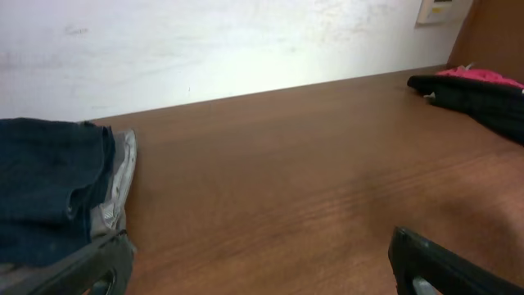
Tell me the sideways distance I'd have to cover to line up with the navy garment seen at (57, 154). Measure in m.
0.259 m to the left.
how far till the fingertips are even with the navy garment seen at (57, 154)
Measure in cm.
The navy garment seen at (57, 154): 22.3 cm.
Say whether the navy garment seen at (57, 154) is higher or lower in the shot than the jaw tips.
The navy garment seen at (57, 154) is higher in the shot.
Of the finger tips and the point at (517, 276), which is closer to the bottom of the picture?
The point at (517, 276) is closer to the bottom edge than the finger tips.
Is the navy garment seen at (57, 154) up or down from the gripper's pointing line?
Move down.
